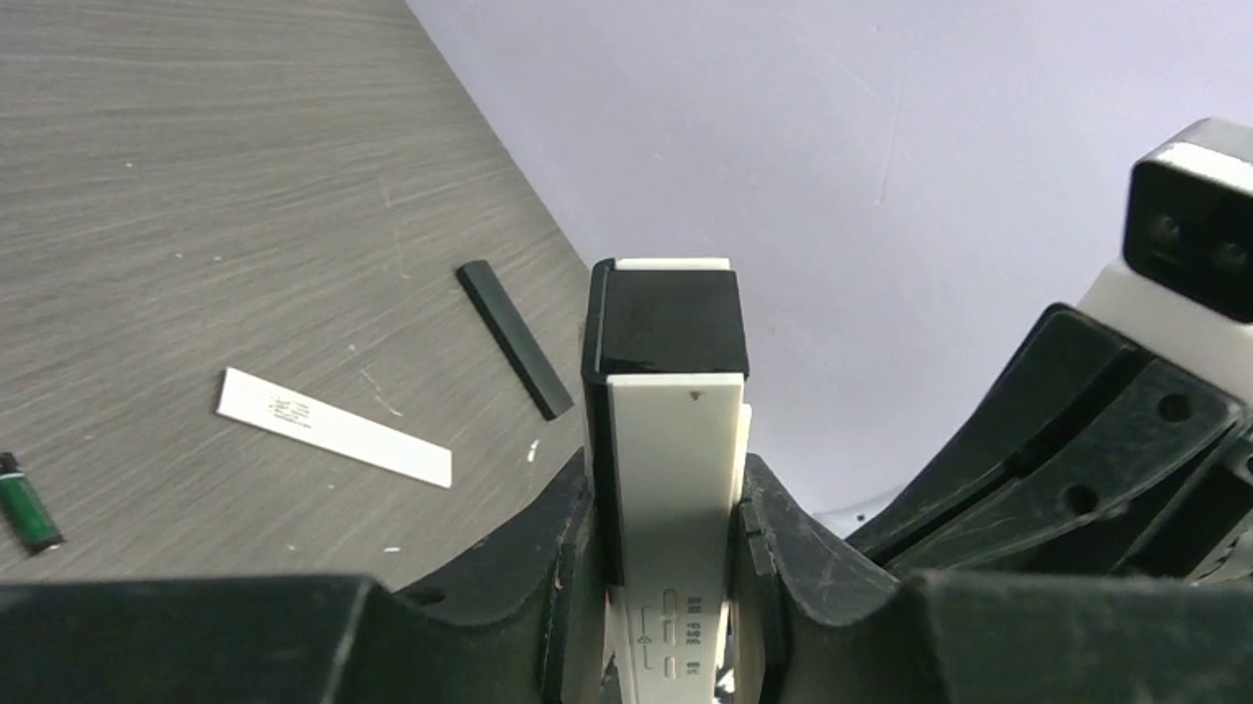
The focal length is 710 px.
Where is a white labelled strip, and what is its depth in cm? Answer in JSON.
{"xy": [261, 405], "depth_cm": 38.6}
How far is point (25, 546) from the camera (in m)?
0.276
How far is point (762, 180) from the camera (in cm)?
76.2
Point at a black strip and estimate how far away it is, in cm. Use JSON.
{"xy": [497, 308], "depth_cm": 60.4}
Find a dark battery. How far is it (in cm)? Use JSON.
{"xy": [5, 480], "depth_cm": 27.6}
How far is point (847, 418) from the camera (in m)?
0.843
